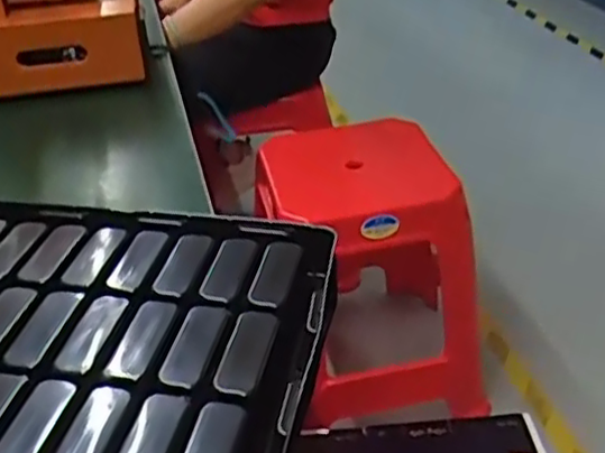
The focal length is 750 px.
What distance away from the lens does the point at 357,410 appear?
1307 mm

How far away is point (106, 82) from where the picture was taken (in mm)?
887

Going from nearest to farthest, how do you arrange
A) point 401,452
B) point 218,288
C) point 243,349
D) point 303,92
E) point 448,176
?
point 243,349 < point 218,288 < point 401,452 < point 448,176 < point 303,92

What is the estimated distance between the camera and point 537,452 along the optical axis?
1.108 m

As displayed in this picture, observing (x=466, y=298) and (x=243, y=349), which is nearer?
(x=243, y=349)

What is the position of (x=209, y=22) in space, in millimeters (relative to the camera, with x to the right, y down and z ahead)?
(-144, -315, 1159)

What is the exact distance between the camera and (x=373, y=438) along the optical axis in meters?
1.133

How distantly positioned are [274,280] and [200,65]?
111.0 centimetres

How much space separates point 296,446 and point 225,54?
77.4 cm

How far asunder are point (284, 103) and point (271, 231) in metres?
1.046

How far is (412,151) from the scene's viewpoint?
4.105 ft

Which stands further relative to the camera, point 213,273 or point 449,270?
point 449,270

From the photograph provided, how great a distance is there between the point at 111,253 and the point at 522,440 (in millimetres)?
822

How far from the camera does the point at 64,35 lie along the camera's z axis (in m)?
0.847

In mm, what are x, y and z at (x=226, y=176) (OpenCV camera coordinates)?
(-175, -115, 1721)

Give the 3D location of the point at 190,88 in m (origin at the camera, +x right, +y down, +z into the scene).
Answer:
(-0.220, -0.271, 1.467)

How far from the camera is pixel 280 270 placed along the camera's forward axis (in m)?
0.477

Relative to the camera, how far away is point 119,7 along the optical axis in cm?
93.7

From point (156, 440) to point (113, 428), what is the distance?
25 millimetres

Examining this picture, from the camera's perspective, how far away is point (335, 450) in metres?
1.120

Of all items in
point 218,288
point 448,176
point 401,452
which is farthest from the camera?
point 448,176

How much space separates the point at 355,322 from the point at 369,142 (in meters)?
0.441

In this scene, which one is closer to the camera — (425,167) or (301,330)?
(301,330)
